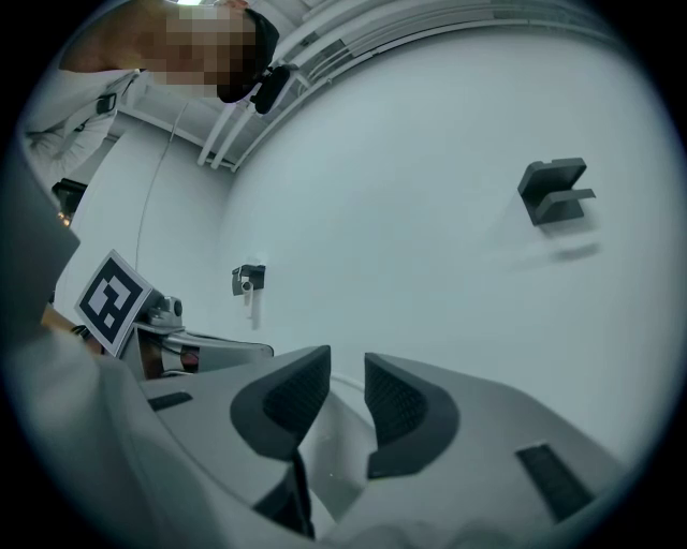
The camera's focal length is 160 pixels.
(1) Estimate, in the real 3D scene, the distance from the spot at pixel (196, 237) to the spot at pixel (389, 196). (in cm) Tell me briefly.
Solution: roughly 187.1 cm
(2) Guess how far the spot at pixel (397, 186) is from the lens. (in cm) Tell me briefly.
Solution: Roughly 42.2 cm from the viewpoint.
(3) Depth reading at the spot at pixel (274, 156) (cm)? Answer in a sentence.
Solution: I'd say 101.4 cm.
(4) The spot at pixel (212, 153) vs the spot at pixel (389, 196): is the first one farther from the camera? Write 1 for yes and 0 for no.
Solution: 1
(5) which is deeper the spot at pixel (411, 210) or the spot at pixel (196, 237)
Answer in a sentence.
Solution: My answer is the spot at pixel (196, 237).
(6) Tell me how far into the scene the spot at pixel (224, 183) sits, measured from the camera. (in cm) Tell me briefly.
Solution: Roughly 160.1 cm from the viewpoint.
